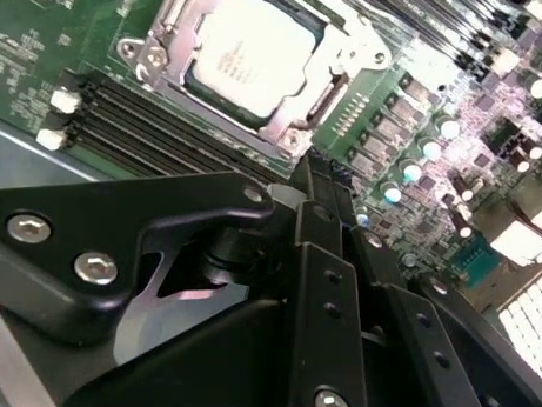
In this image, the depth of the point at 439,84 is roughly twenty-one centimetres.
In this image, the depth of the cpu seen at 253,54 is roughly twenty centimetres.
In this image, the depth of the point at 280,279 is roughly ten centimetres.
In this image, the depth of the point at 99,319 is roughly seven centimetres.
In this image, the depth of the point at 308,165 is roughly fifteen centimetres.
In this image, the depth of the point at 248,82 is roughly twenty centimetres.
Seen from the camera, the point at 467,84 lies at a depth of twenty-one centimetres.
